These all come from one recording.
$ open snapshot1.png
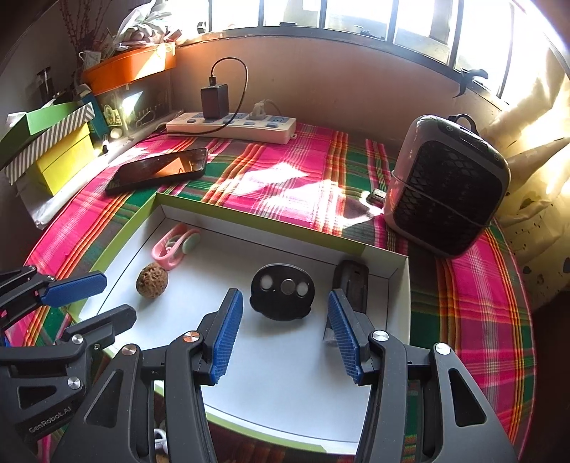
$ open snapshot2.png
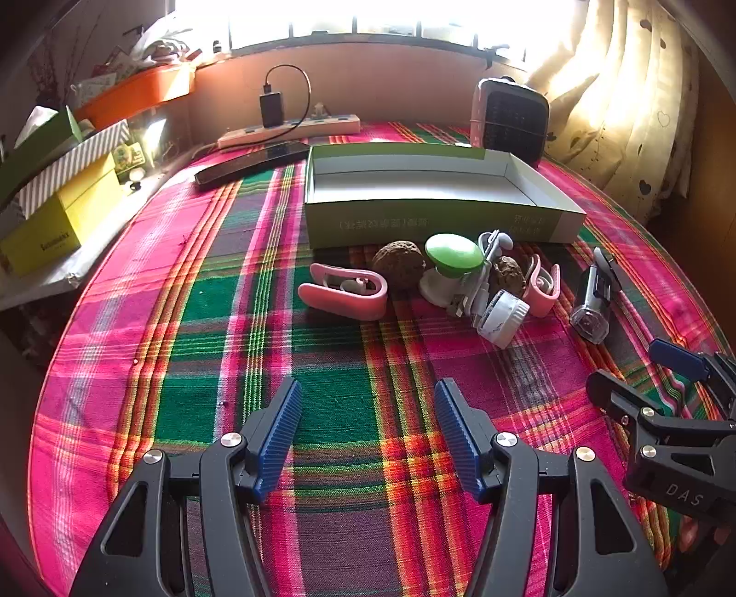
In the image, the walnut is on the right.
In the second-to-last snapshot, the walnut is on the left.
